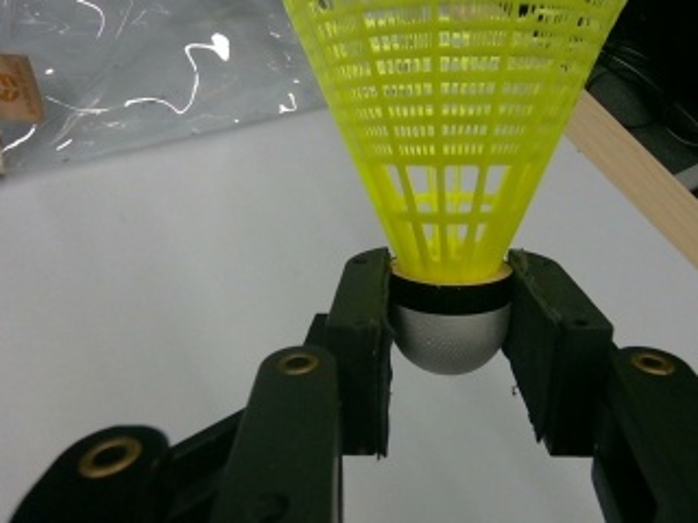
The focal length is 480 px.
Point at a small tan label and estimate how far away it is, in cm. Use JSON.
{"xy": [20, 107], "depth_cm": 23.3}
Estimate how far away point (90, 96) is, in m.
0.271
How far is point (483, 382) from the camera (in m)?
0.240
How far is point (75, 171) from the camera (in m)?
0.245
